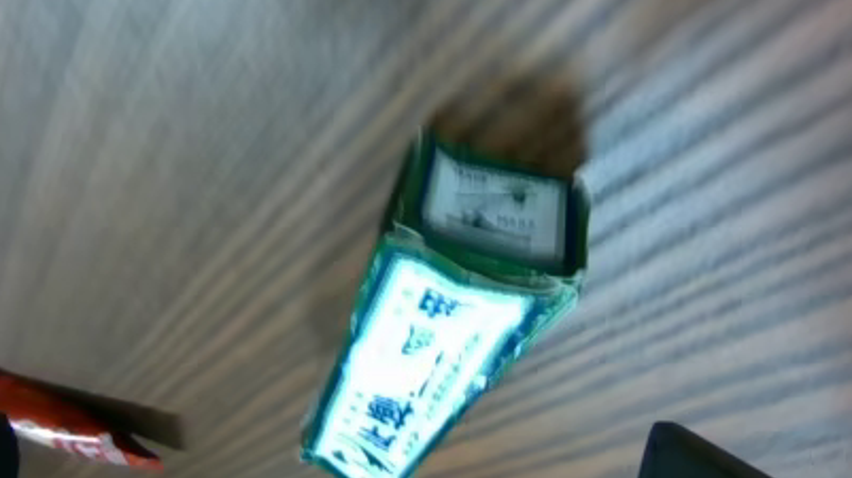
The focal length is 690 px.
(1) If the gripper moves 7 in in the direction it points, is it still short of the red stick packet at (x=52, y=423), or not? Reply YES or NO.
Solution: NO
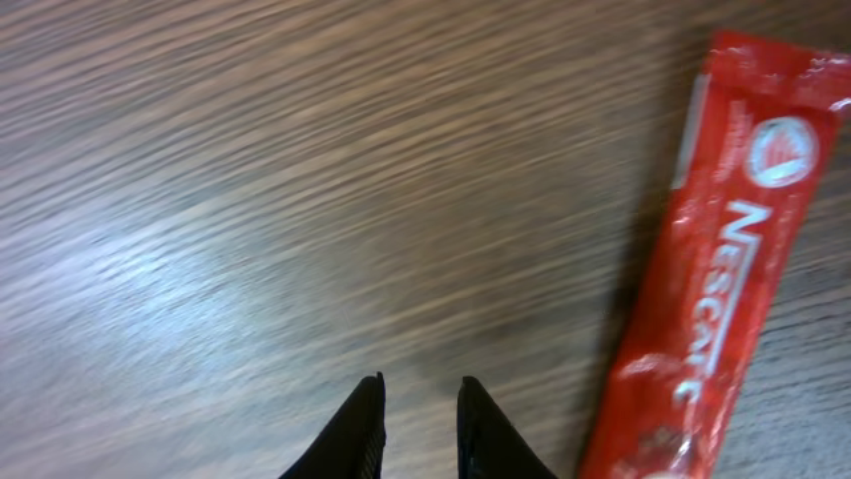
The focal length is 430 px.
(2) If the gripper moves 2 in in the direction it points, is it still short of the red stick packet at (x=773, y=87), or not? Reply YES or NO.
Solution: NO
